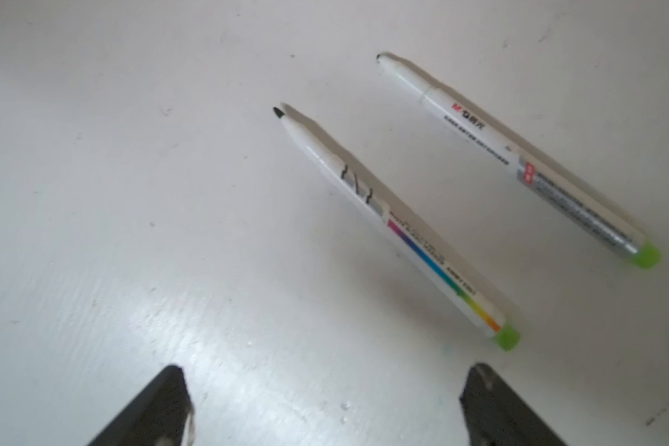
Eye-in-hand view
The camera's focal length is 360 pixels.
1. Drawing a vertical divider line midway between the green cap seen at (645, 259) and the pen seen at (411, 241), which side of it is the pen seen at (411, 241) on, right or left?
Left
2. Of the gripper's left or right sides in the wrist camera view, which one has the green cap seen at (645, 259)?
Right
